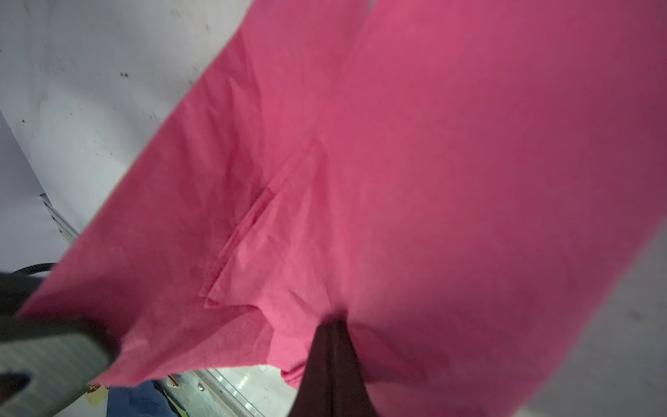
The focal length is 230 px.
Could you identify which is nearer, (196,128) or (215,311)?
(196,128)

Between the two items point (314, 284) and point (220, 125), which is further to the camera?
point (314, 284)

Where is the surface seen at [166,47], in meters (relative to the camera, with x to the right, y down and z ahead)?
(-0.059, -0.052, 0.085)

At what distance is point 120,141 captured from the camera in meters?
0.140

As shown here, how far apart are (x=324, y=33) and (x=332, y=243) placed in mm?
51

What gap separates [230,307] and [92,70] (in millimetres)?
138

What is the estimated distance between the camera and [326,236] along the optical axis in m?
0.072

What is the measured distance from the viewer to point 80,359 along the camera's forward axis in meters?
0.057

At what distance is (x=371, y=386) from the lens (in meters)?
0.074

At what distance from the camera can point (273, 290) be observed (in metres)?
0.098

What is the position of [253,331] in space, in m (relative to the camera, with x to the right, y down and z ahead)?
(-0.036, 0.058, 0.111)

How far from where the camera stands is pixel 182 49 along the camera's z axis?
0.080 m

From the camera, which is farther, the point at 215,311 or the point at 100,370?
the point at 215,311

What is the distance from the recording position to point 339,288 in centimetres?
8.0

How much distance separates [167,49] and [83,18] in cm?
6.6

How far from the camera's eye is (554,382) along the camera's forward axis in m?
0.059

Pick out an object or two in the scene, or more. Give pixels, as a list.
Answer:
- napkin [416,145]

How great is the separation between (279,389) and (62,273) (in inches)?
5.78
